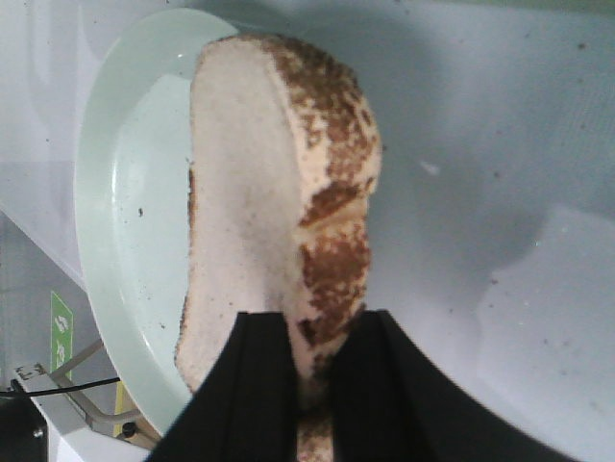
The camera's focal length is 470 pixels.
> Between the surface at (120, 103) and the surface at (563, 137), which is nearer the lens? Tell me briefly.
The surface at (563, 137) is the nearer one.
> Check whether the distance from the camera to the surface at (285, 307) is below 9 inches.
Yes.
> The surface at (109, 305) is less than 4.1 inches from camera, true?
No.
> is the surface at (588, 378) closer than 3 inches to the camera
No.
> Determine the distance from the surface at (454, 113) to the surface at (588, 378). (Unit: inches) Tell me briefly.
approx 3.1 inches
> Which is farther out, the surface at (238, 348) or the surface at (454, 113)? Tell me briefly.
The surface at (454, 113) sits farther back.
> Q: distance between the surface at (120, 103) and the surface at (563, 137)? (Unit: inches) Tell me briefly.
Somewhere around 7.9 inches.
